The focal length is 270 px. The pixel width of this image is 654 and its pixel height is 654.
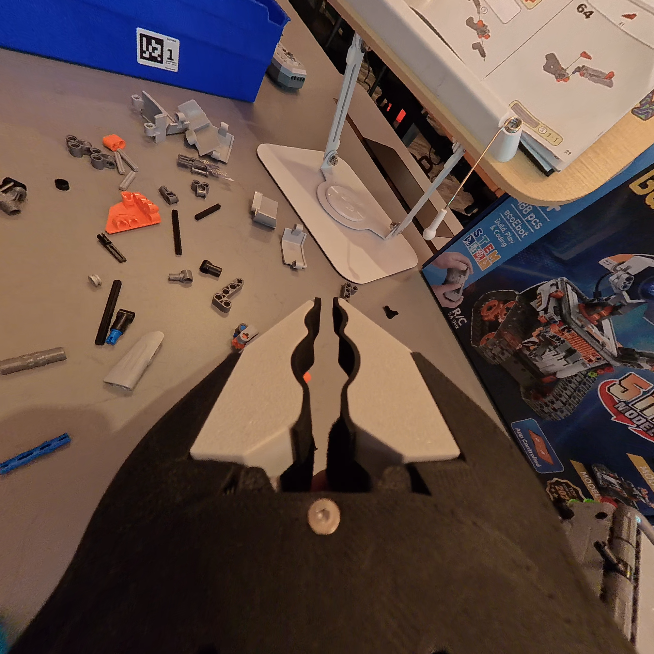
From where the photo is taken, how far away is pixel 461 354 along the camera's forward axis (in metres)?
0.344

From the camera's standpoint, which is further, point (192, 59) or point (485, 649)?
point (192, 59)

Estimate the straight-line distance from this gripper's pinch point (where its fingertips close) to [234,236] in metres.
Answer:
0.154

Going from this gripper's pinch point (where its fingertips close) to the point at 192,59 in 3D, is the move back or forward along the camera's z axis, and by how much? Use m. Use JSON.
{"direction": "forward", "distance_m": 0.156}

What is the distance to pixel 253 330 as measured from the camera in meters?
0.192

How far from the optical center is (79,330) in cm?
16.4

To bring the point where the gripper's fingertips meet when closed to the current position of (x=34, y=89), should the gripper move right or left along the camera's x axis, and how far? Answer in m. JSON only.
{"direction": "left", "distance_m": 0.245}

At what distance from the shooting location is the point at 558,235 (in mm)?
267

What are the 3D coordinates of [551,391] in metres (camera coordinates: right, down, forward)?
(0.225, 0.065, 0.275)

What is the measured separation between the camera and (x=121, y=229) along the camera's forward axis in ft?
0.665

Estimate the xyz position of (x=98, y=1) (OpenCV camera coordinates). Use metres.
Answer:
(-0.197, -0.281, 0.237)

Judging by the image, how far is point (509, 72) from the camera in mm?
207

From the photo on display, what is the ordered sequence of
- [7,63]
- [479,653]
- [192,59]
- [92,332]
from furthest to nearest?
[192,59]
[7,63]
[92,332]
[479,653]

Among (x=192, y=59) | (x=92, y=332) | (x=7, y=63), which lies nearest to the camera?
(x=92, y=332)

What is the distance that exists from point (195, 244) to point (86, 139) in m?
0.125

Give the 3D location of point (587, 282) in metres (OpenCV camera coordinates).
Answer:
(0.239, -0.040, 0.252)

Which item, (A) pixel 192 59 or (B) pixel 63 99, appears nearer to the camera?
(B) pixel 63 99

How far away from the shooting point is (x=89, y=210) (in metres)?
0.202

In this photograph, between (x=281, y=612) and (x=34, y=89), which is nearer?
(x=281, y=612)

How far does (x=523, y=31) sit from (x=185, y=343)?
1.117ft

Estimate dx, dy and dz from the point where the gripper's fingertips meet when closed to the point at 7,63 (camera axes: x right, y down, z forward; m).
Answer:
(-0.266, -0.205, 0.076)

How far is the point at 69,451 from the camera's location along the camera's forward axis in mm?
137

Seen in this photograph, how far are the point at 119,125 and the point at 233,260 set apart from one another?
0.552ft

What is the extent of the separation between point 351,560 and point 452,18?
0.330 m

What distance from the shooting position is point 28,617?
10.9 centimetres

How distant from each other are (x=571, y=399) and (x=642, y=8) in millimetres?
311

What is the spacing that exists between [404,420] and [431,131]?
7.432 feet
